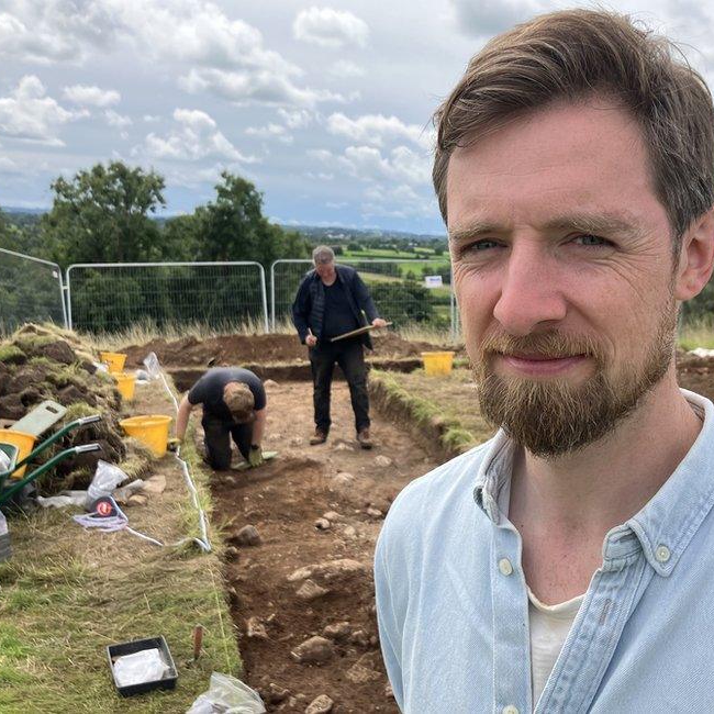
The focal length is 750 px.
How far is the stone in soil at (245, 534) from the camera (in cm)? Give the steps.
Edges: (228, 539), (262, 539)
Actual size: about 23.3 cm
Size in the image = 262 - 228 = 34 px
Distance = focal length * actual size / size in the image = 750 * 23.3 / 34 = 514.0 cm
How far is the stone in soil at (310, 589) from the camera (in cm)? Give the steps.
Edges: (295, 590), (329, 590)
Actual size: about 19.2 cm
Size in the image = 329 - 295 = 34 px
Distance = focal length * actual size / size in the image = 750 * 19.2 / 34 = 423.5 cm
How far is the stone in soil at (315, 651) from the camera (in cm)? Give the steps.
Edges: (295, 661), (333, 642)
Actual size: about 21.0 cm
Size in the image = sqrt((333 - 295)^2 + (661 - 642)^2) = 42 px
Distance = focal length * actual size / size in the image = 750 * 21.0 / 42 = 375.0 cm
